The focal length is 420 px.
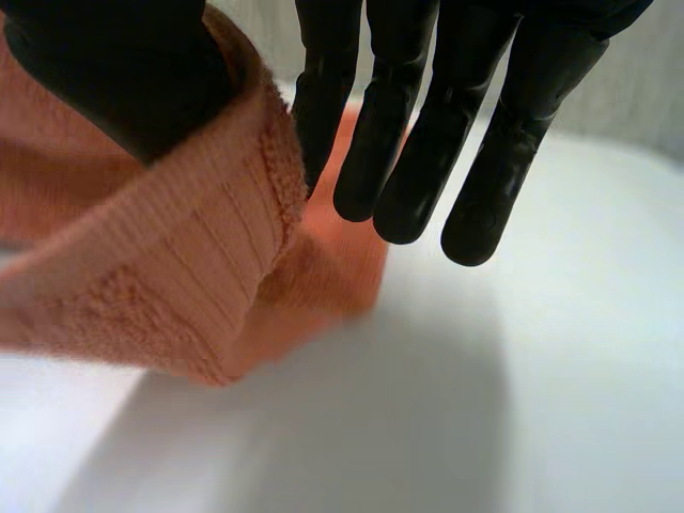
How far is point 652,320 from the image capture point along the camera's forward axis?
22.5 centimetres

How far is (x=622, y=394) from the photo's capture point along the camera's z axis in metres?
0.17

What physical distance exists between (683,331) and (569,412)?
111 mm

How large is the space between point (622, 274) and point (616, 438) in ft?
0.47

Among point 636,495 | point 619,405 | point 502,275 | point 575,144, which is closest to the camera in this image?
point 636,495

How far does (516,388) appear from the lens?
170mm

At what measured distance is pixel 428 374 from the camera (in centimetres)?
17.2

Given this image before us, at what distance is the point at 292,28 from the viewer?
2.162ft

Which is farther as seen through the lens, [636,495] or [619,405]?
[619,405]

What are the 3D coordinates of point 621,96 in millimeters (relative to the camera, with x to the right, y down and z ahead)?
(410, -226, 603)

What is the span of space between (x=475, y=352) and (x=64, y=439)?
0.525 ft

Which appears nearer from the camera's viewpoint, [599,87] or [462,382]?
[462,382]

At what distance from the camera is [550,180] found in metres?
0.41

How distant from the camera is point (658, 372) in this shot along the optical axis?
191 millimetres

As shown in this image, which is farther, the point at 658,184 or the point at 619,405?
the point at 658,184

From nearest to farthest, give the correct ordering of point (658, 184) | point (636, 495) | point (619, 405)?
point (636, 495) → point (619, 405) → point (658, 184)

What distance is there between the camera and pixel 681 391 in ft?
0.60

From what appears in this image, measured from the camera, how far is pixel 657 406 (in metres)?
0.17

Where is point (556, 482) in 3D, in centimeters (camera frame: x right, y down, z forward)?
(7.2, 7.6, 13.8)

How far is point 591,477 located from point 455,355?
0.06 metres

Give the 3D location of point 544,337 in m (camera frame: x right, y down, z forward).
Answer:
(0.099, 0.040, 0.200)

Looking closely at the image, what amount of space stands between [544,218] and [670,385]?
16.0 centimetres

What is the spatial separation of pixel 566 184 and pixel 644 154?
29.4 cm
